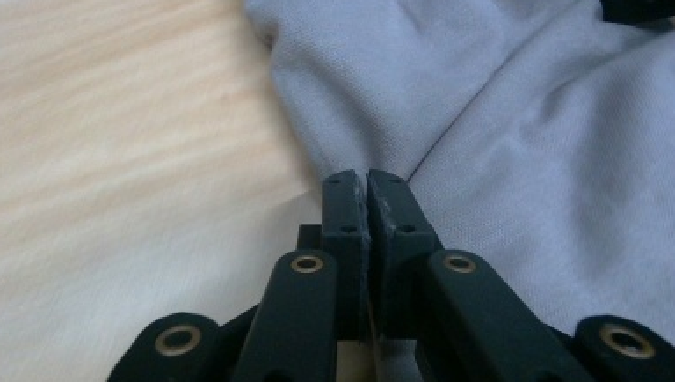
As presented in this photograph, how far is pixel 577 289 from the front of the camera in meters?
0.096

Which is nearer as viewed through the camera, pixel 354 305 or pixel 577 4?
pixel 354 305

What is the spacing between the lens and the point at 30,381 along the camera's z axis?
0.304 feet

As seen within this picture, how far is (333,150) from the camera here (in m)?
0.110

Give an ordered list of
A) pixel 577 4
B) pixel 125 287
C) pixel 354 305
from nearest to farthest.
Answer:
1. pixel 354 305
2. pixel 125 287
3. pixel 577 4

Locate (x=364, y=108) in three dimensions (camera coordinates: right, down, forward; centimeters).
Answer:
(0.8, -2.4, 11.2)

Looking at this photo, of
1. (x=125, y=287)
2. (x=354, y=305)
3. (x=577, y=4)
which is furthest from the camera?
(x=577, y=4)

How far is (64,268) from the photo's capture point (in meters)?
0.106

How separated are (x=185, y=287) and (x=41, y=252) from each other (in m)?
0.045

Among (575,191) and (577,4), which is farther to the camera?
(577,4)

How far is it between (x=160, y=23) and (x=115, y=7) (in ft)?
0.075

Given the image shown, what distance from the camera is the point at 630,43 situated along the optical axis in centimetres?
13.7

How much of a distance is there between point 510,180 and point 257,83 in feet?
0.303

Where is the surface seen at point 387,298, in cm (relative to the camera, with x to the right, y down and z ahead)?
(1.0, 2.2, 7.9)

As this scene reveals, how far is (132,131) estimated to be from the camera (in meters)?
0.128

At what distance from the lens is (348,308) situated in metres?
0.079

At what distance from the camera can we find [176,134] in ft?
0.421

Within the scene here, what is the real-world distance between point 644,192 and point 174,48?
0.161 m

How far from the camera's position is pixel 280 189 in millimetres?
121

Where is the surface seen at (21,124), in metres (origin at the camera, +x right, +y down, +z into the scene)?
(-0.109, -0.023, 0.127)

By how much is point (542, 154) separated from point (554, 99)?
0.084 feet

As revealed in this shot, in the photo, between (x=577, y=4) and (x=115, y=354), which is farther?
(x=577, y=4)
